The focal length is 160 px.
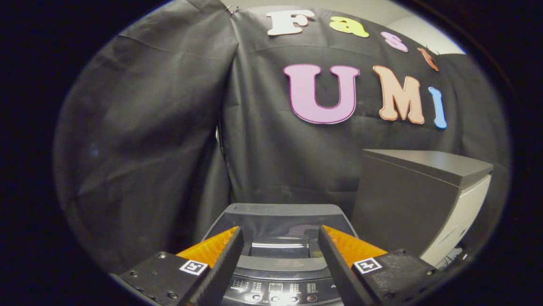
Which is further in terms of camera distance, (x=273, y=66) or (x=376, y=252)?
(x=273, y=66)

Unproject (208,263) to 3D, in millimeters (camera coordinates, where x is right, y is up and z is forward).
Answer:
(-43, -78, 69)

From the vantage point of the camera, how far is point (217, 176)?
0.500 metres

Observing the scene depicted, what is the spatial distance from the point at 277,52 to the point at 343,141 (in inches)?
17.52

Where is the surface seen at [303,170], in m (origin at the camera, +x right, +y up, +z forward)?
(0.103, -0.065, 0.495)

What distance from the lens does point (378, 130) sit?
0.435m

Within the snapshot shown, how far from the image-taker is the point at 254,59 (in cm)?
49.2

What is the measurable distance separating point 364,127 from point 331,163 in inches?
7.13

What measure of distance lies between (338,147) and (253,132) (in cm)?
28.3

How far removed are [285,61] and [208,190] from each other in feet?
1.859

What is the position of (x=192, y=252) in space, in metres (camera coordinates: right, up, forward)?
(-0.059, -0.079, 0.078)

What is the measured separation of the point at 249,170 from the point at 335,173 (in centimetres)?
29.3

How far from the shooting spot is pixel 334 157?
47.0 centimetres

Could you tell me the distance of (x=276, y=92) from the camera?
1.617ft

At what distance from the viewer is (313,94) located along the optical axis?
0.464 m

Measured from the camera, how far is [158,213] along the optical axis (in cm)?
27.9

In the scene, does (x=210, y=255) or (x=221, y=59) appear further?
(x=221, y=59)

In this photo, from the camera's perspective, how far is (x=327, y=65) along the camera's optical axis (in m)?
0.442

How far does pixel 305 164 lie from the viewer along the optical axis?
1.610 feet

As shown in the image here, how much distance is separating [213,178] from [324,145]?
0.381 m
